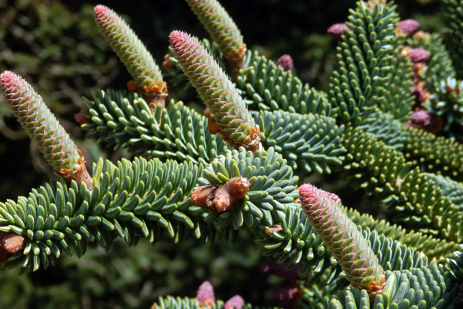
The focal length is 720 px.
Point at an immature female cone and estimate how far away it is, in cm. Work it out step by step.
Location: (44, 129)
Endpoints: (3, 72), (88, 189)
Span in pixels = sqrt((88 - 3)**2 + (189 - 72)**2) = 145 px
Actual span ~ 5.0 cm
Distance = focal length * actual span / span in pixels = 720 * 5.0 / 145 = 24.8 cm
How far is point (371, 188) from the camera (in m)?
0.321
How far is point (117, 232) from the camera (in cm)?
25.9
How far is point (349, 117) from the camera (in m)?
0.332
